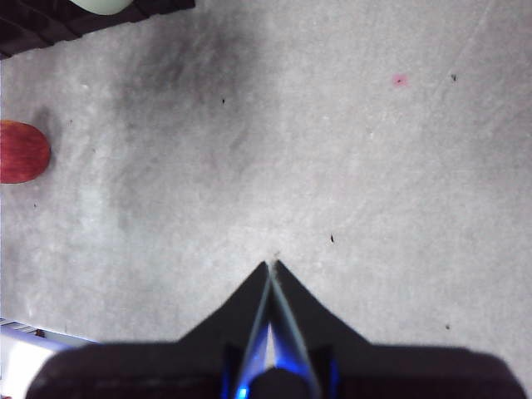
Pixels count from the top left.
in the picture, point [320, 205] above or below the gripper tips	above
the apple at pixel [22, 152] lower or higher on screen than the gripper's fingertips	higher
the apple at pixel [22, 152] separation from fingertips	16.2 inches
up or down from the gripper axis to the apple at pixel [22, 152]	down
